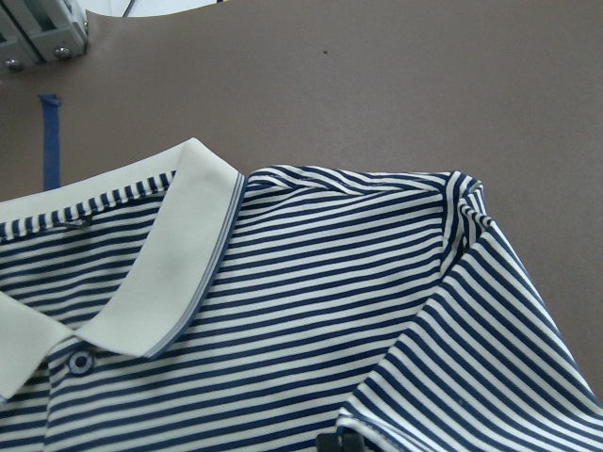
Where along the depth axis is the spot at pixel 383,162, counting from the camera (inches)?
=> 10.0 in.
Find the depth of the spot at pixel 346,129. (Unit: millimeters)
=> 266 mm.
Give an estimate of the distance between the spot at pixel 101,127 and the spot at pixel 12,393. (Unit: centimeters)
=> 16.1 cm.
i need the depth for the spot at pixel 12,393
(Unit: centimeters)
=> 19.4 cm.
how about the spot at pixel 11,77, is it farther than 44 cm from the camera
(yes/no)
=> No.
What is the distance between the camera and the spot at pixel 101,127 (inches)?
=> 10.9 in.
